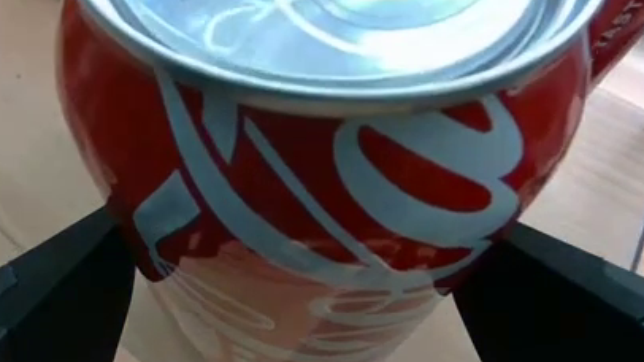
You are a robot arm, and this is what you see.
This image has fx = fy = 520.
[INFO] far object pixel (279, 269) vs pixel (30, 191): Pixel (30, 191).
